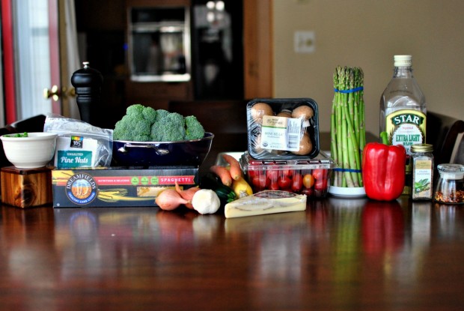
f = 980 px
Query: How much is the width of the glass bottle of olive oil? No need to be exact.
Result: Approximately 0.1 metres.
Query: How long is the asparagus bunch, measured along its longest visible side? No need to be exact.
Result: Around 0.2 metres long.
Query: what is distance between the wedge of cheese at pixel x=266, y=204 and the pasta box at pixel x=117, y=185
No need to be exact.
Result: Looks like 0.3 metres.
